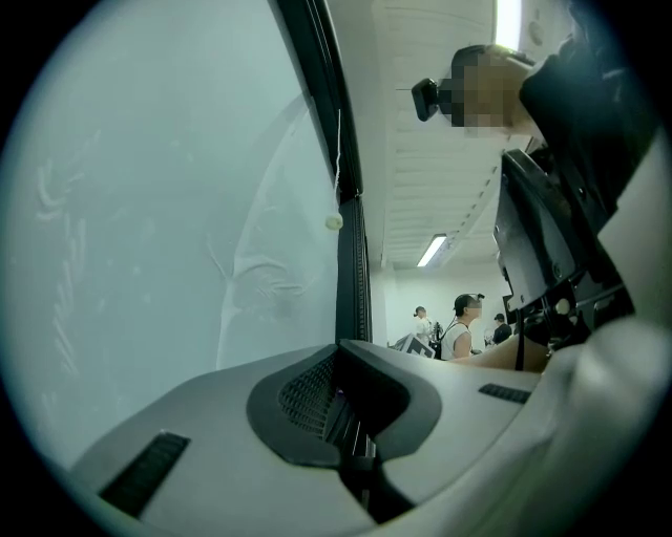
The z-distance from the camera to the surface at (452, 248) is 122.3 in.
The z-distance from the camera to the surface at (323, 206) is 16.2 in.
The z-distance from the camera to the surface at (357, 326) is 17.6 in.
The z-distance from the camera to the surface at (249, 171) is 5.2 in.
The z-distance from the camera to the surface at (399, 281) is 151.1 in.
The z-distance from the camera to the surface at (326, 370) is 3.5 in.
